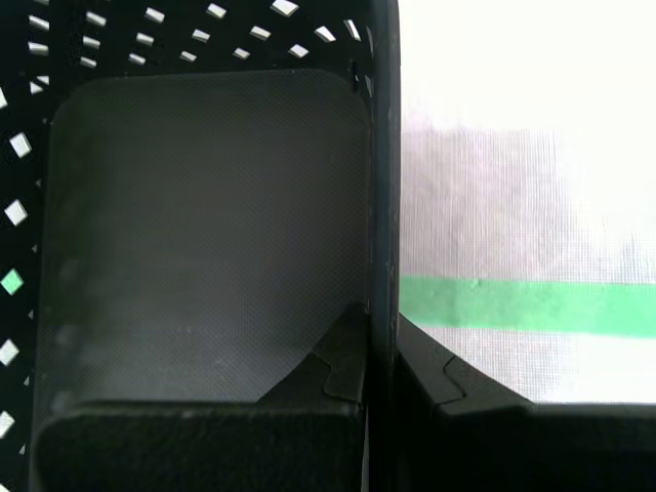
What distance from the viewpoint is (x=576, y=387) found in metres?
0.14

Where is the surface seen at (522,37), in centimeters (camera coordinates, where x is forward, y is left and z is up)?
(16.2, -7.7, 8.7)

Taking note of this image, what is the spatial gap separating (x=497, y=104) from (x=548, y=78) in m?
0.02

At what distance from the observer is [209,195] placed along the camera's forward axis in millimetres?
163

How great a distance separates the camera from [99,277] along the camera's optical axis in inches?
6.47

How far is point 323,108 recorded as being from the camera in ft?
0.53

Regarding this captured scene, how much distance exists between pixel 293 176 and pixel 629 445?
140 millimetres

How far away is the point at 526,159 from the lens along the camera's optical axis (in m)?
0.15

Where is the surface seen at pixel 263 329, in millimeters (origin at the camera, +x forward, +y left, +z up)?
(155, 28, -32)

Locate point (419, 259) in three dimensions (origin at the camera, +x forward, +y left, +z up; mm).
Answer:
(156, -33, -5)

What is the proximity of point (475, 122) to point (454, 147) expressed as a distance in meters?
0.01

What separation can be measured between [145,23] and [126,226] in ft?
0.26

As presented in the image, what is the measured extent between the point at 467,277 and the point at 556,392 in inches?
2.01

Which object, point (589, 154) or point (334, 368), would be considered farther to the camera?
point (589, 154)

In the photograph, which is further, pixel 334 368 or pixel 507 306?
pixel 507 306

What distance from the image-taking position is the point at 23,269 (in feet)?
0.52

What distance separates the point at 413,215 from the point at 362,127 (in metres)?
0.04

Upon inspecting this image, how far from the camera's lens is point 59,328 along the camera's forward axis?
6.43 inches

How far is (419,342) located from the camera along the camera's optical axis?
0.261ft

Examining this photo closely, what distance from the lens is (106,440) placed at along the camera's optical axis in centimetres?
3.4
